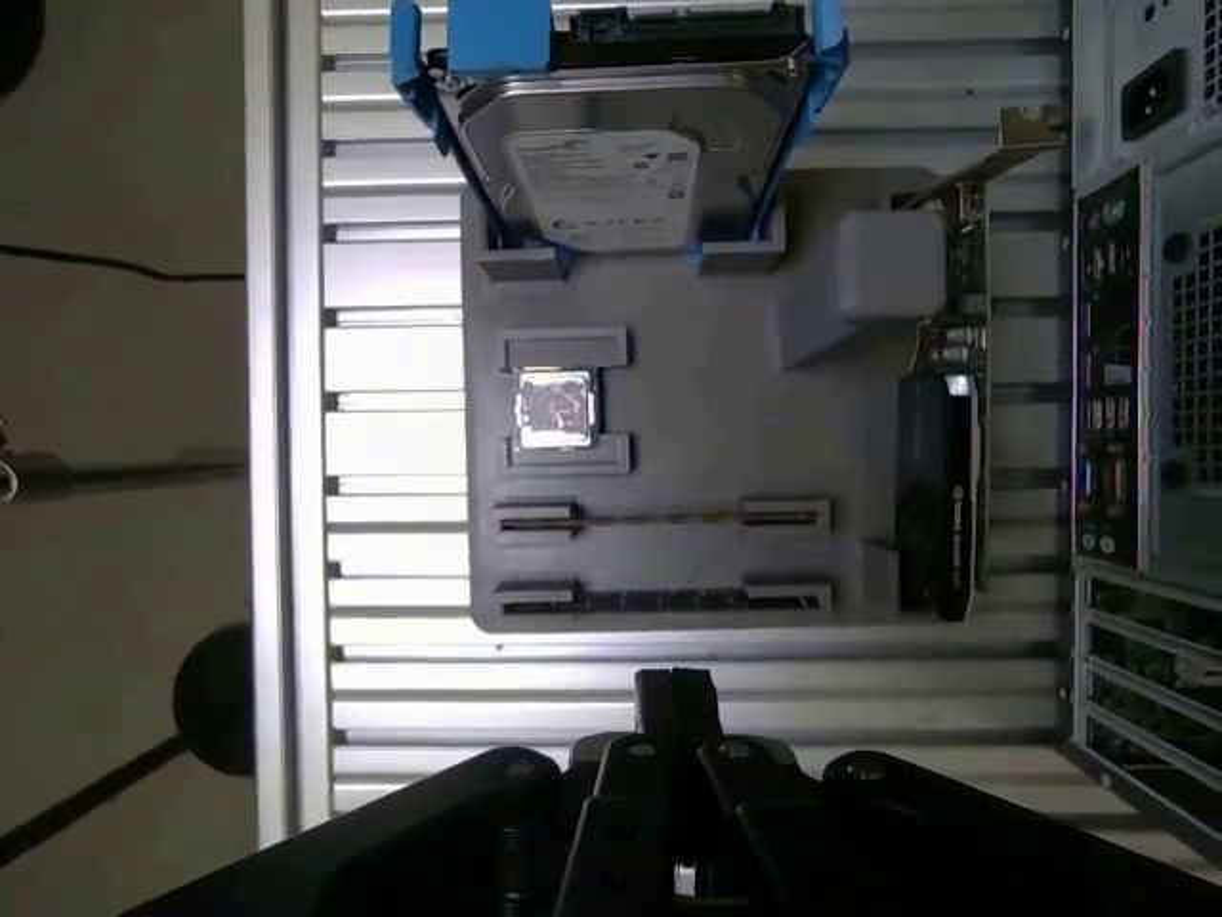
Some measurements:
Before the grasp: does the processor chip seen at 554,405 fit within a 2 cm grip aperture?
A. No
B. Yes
A
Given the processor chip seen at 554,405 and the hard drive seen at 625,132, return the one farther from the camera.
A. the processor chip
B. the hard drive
A
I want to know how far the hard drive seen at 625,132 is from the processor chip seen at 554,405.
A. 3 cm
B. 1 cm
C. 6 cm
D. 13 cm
D
